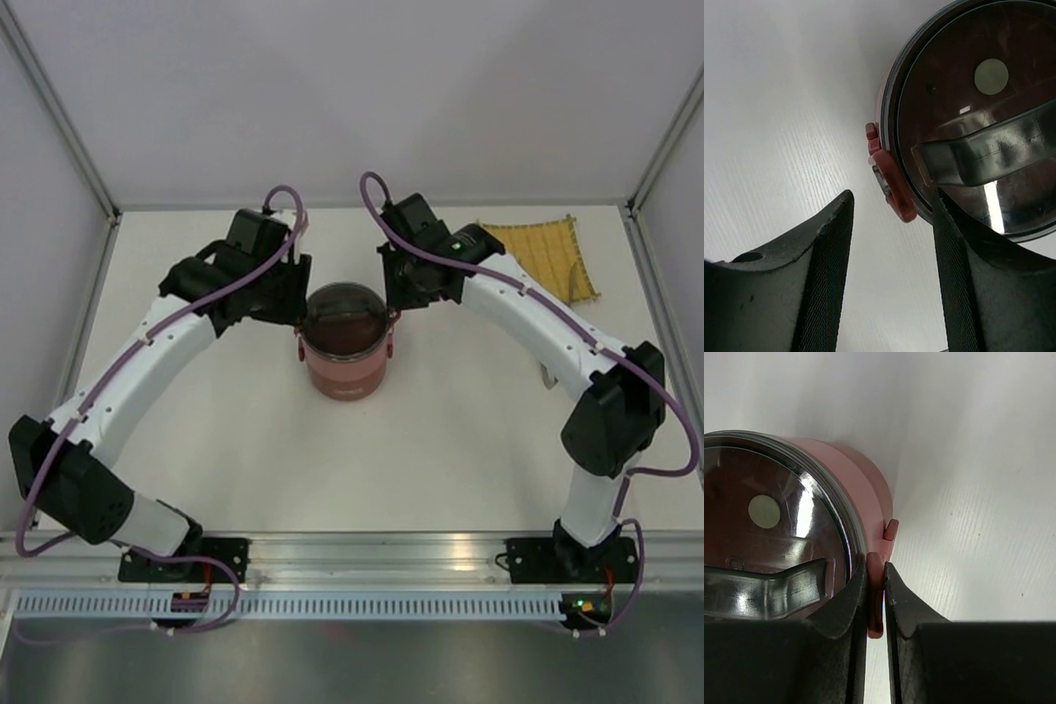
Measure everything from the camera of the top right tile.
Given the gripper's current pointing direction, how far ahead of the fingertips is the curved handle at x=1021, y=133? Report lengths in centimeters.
1.7 cm
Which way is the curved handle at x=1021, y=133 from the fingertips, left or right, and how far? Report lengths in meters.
0.058 m to the right
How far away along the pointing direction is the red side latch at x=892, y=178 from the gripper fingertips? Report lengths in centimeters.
1.6 cm
